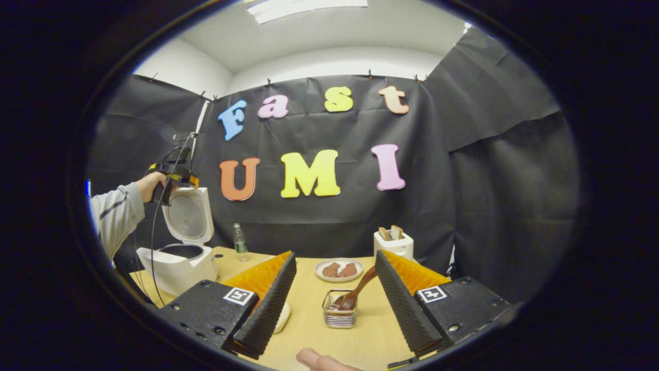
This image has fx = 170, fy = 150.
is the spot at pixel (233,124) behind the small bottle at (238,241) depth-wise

yes

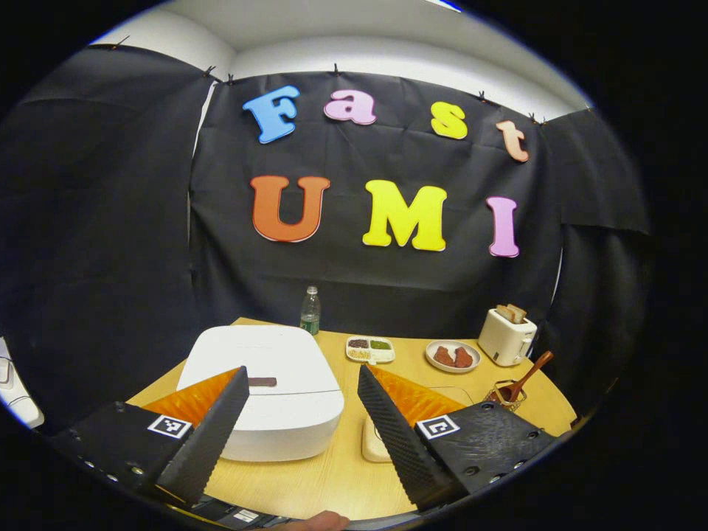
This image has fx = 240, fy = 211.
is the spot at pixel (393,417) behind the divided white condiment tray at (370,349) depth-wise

no

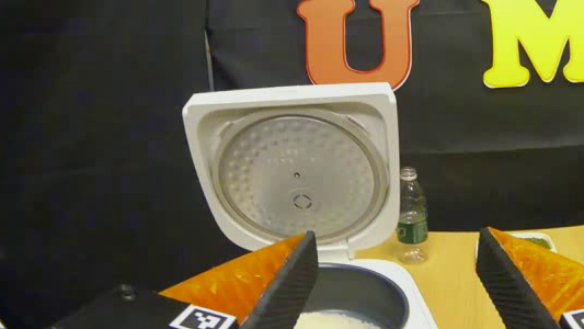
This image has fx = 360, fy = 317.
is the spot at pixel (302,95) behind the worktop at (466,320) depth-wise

no

